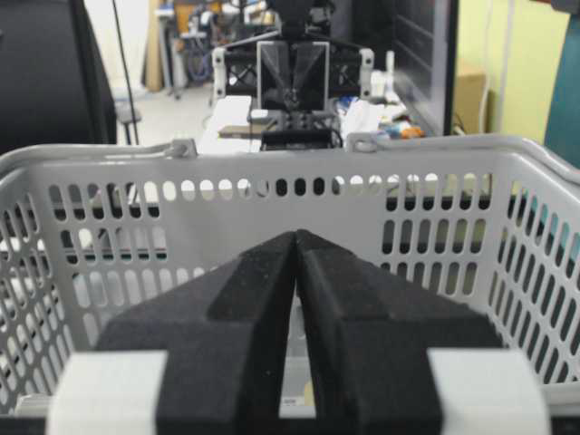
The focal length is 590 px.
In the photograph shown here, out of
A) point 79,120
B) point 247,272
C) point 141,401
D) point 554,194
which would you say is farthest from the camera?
point 79,120

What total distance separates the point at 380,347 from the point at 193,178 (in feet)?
1.142

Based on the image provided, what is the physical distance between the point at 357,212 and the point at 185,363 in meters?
0.359

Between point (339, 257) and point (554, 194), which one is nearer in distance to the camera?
point (339, 257)

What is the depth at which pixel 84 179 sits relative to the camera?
0.413 m

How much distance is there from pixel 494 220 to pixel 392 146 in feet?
0.322

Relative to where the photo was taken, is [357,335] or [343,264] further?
[343,264]

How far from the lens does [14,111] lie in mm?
967

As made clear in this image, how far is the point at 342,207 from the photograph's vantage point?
428 mm

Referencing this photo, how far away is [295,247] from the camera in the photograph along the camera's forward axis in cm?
14.0

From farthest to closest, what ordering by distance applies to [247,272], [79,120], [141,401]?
[79,120] > [247,272] > [141,401]

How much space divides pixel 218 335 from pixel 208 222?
0.356 m

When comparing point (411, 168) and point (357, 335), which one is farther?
point (411, 168)

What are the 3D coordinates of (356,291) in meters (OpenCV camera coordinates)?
(0.012, 0.011, 0.098)

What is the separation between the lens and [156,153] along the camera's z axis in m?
0.415

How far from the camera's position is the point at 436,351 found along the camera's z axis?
0.258ft

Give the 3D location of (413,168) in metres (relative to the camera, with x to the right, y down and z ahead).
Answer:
(0.091, -0.042, 0.422)

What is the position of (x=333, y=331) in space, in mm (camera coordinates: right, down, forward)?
(7, 16, 90)

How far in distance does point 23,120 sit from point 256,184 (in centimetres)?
70.6

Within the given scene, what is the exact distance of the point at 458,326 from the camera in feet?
0.266

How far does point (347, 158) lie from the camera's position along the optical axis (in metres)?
0.416

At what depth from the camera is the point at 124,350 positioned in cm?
7.9
